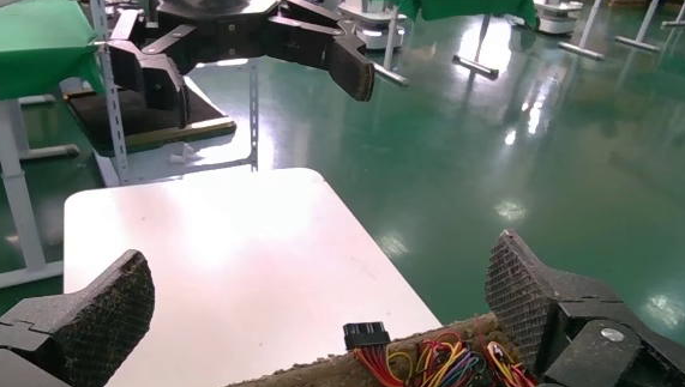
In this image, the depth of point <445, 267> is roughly 2.12 meters.
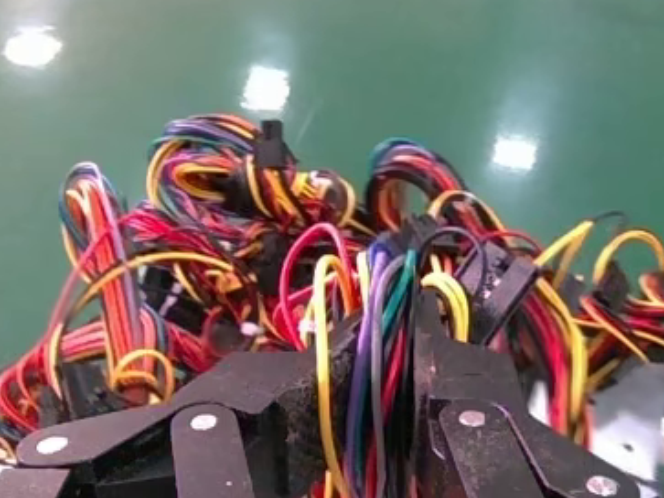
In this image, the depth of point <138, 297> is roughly 0.30 meters.
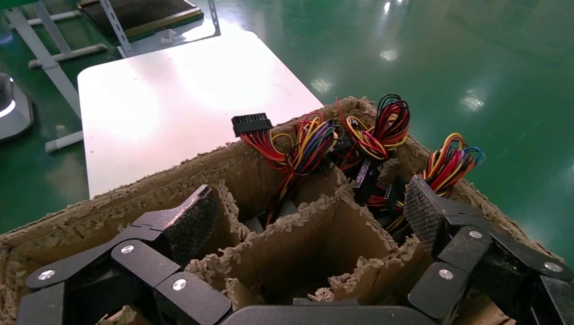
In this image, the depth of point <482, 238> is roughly 0.10 meters.
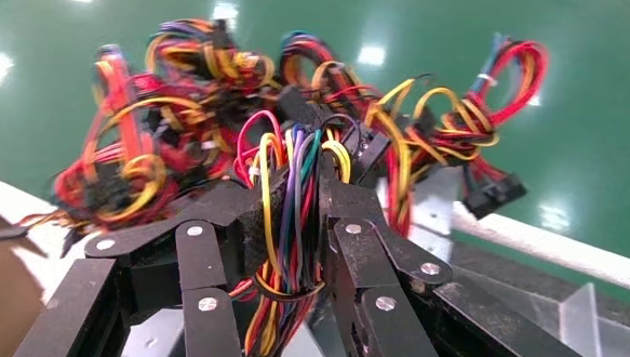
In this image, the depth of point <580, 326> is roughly 0.48 meters.
